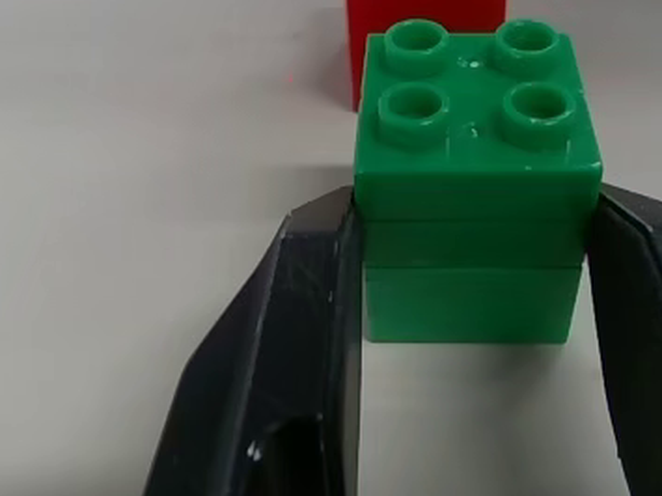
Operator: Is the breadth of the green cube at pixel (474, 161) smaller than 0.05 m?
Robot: yes
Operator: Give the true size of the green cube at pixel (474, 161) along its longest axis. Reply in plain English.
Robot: 0.049 m.
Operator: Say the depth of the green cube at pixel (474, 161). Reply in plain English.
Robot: I'd say 0.094 m.
